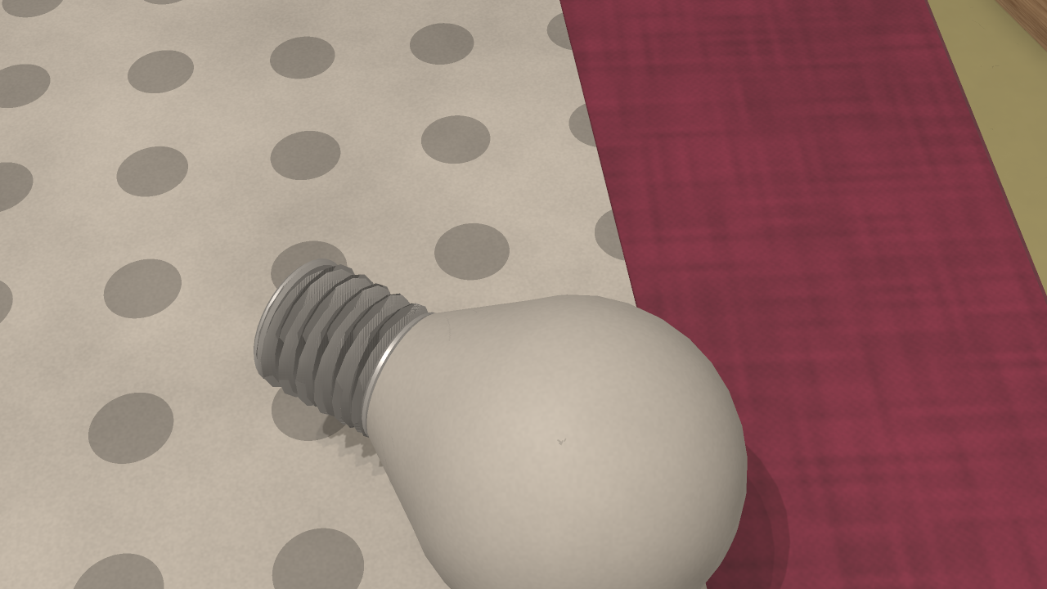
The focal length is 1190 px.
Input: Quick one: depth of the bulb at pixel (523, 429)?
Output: 17.3 centimetres.
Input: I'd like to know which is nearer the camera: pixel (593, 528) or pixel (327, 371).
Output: Pixel (593, 528).
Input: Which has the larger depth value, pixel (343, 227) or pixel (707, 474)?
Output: Pixel (343, 227).
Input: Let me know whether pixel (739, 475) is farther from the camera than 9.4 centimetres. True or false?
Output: True.
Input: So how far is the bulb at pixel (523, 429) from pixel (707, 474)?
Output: 2.9 centimetres.
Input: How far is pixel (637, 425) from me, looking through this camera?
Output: 17.3 centimetres.
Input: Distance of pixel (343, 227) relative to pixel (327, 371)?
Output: 7.4 centimetres.
